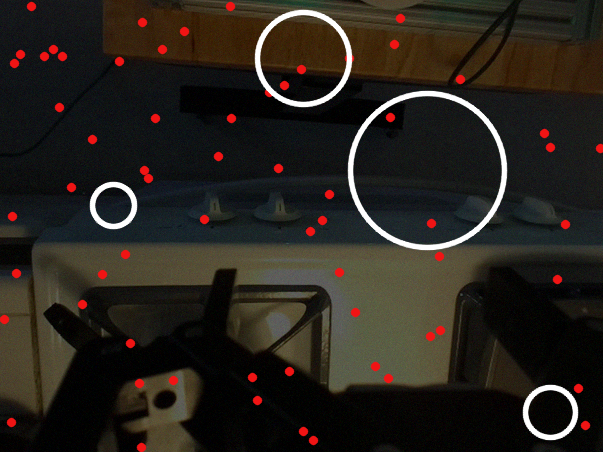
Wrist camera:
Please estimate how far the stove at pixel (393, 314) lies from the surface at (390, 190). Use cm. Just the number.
23.2
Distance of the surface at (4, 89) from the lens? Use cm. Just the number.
128.3
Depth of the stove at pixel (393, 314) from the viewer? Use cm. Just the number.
51.7
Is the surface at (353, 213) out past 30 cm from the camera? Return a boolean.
True
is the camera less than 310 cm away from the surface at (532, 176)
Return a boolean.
True
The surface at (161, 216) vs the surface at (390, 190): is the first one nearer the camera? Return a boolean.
True
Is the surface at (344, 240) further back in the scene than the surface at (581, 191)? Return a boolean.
False
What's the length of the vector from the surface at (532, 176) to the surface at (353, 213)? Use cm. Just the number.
120.2
